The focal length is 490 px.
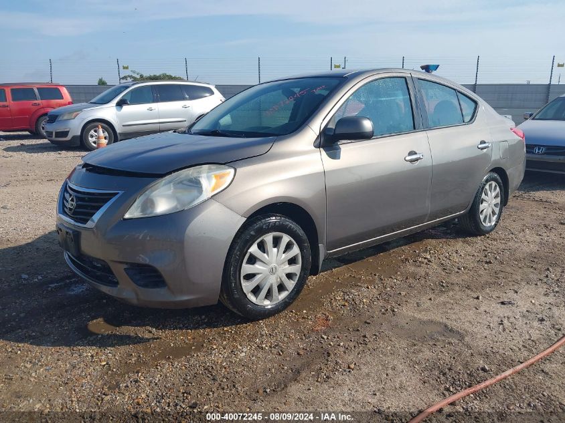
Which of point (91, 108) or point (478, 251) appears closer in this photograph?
point (478, 251)

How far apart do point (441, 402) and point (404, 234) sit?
6.67 ft

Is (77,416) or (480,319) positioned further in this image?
(480,319)

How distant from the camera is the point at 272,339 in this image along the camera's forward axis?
10.4 ft

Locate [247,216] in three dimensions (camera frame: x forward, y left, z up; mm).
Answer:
(3123, 224, -34)

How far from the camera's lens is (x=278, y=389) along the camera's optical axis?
8.61 ft

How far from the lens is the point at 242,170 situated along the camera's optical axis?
3.17 meters

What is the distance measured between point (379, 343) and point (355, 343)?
6.0 inches

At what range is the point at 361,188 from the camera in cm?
376

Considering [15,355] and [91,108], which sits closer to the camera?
[15,355]

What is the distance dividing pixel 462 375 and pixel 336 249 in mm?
1357

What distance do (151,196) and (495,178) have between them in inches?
149

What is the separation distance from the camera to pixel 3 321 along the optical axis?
11.1 feet

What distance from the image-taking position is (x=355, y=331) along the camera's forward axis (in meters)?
3.24

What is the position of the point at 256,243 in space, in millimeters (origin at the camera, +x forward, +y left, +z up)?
(3219, 169, -211)

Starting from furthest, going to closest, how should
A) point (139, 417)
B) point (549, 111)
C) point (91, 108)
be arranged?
point (91, 108), point (549, 111), point (139, 417)

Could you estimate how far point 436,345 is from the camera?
121 inches

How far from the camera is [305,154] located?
137 inches

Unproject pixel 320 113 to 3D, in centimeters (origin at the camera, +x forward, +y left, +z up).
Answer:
(368, -28, 73)

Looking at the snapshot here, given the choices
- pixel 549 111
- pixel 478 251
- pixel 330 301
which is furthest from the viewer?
pixel 549 111

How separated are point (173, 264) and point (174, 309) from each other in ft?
2.52

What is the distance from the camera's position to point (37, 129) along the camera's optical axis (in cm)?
1501

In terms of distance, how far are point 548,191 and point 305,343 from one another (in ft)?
20.2
